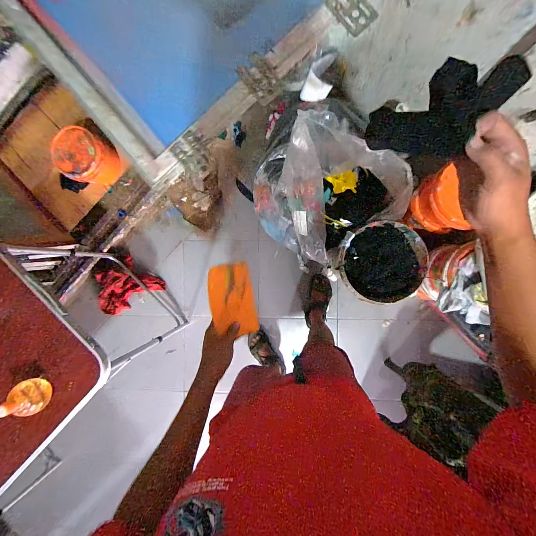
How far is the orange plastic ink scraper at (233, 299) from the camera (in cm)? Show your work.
Edges: (227, 263), (239, 336)
Actual size ≈ 14.5 cm
Apparent size = √((239 − 227)² + (336 − 263)²) = 74 px
Focal length ≈ 270 px
Depth = focal length × actual size / apparent size = 270 × 14.5 / 74 = 52.9 cm
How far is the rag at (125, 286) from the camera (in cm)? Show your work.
Edges: (100, 309), (161, 278)
Actual size ≈ 35.7 cm
Apparent size = √((161 − 100)² + (309 − 278)²) = 68 px
Depth = focal length × actual size / apparent size = 270 × 35.7 / 68 = 141.8 cm
